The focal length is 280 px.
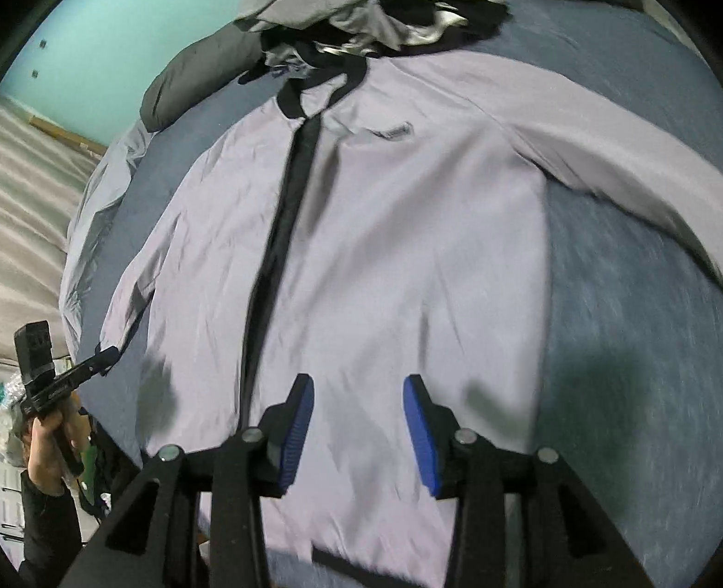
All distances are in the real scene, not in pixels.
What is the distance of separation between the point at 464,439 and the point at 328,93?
41.9 cm

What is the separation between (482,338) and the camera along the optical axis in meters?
0.148

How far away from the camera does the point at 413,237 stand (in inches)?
7.55

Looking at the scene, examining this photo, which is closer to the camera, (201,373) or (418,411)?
(418,411)

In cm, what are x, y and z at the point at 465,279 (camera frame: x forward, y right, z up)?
(16.6, 6.4, 1.0)

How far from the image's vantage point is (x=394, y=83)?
26.9cm

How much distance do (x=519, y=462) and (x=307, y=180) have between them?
0.278 m

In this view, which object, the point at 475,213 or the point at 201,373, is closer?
the point at 475,213

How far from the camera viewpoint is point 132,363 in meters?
0.363

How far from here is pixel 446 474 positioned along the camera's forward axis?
61 millimetres

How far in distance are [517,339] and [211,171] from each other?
0.444 metres

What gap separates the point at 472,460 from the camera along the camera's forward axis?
0.061m

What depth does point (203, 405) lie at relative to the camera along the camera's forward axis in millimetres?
235

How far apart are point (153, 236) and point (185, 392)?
1.008 ft

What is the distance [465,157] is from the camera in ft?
0.617

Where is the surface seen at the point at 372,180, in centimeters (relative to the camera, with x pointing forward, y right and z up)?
(22.6, 0.9, 9.6)

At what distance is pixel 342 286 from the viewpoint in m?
0.204

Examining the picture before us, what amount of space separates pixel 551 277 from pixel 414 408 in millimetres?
125

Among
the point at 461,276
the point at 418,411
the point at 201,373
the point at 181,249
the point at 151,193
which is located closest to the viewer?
the point at 418,411

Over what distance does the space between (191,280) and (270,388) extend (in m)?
0.198

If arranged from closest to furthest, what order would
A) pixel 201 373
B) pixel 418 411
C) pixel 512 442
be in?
pixel 418 411
pixel 512 442
pixel 201 373

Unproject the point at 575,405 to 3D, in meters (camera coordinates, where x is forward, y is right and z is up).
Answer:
(0.117, 0.122, -0.061)

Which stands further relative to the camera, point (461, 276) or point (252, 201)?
point (252, 201)
